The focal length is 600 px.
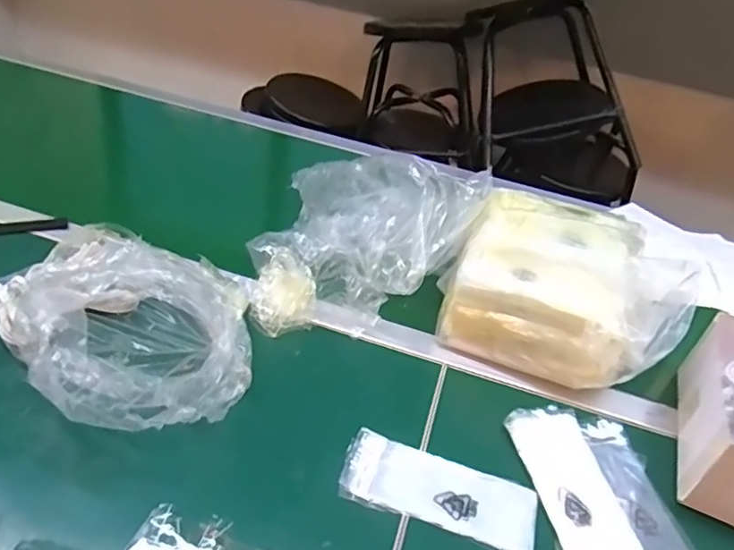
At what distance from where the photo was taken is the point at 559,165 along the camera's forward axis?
174.6cm

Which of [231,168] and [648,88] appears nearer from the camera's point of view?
[648,88]

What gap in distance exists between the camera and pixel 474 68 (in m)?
1.595

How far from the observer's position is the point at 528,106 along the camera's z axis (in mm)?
1701

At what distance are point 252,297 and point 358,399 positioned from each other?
182 mm

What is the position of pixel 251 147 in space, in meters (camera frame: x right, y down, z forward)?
(-0.446, -0.490, 2.281)

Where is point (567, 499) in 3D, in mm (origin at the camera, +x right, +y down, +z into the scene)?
(182, 206, 552)

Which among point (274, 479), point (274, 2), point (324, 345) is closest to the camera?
point (274, 479)

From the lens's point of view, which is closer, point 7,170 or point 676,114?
point 7,170

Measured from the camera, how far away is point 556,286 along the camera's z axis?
0.641 m

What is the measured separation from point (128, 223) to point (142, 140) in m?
0.319

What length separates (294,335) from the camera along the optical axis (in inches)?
26.48

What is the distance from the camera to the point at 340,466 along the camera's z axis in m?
0.545

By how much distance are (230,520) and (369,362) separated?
0.233 meters

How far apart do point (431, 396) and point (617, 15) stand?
1.561 metres

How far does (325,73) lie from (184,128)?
0.598 meters

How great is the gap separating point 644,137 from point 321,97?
1.022 metres

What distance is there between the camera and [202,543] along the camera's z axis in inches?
18.62

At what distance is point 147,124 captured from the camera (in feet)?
6.573

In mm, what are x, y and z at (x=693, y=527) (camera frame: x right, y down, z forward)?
(298, 232, 559)

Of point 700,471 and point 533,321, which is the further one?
point 533,321

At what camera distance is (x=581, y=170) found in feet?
5.711

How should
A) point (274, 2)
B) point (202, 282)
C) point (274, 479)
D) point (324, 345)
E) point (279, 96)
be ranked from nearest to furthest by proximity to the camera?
point (274, 479)
point (202, 282)
point (324, 345)
point (279, 96)
point (274, 2)
